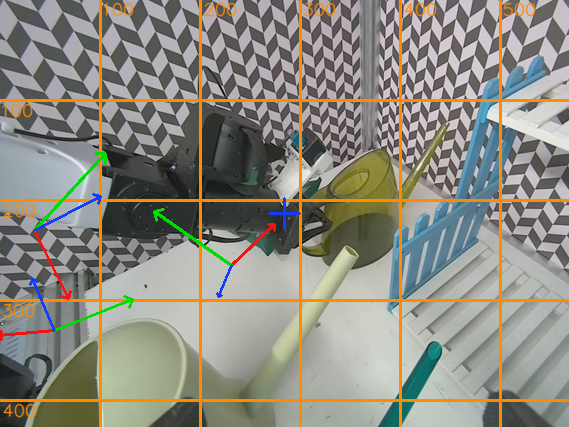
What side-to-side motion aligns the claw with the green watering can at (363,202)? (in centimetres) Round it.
right 7 cm
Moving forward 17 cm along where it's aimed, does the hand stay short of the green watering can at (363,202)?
yes
